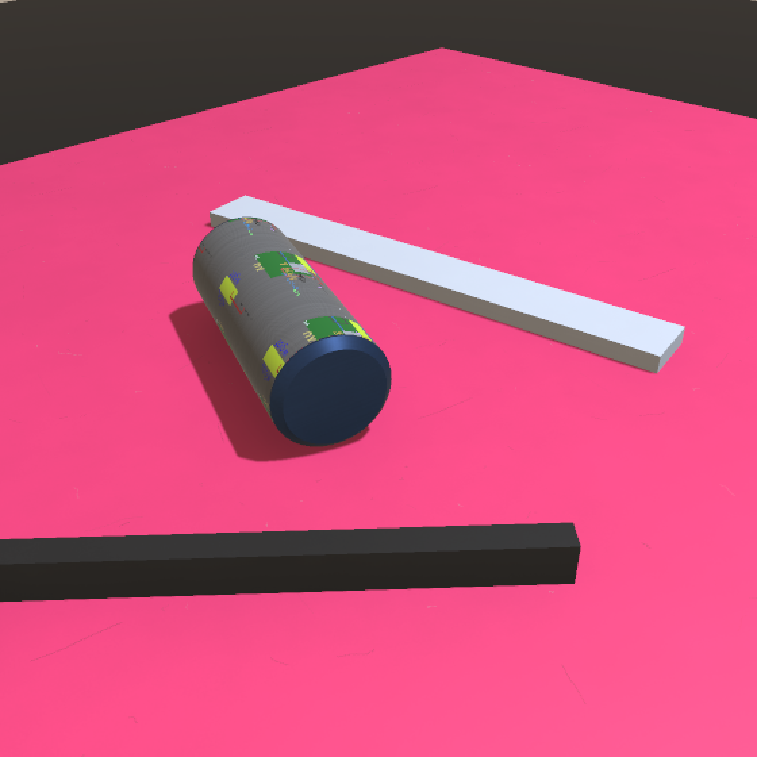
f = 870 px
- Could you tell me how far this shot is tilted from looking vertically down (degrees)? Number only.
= 56
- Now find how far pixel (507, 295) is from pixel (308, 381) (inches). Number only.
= 6.2
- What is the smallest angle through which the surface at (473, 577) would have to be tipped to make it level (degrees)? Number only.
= 90
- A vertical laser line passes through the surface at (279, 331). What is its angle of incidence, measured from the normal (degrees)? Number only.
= 34
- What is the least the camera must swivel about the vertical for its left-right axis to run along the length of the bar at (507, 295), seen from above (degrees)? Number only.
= 36
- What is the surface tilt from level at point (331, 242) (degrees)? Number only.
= 1
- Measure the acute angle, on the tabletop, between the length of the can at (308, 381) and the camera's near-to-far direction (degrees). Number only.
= 24
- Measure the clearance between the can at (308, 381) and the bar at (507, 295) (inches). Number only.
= 1.8
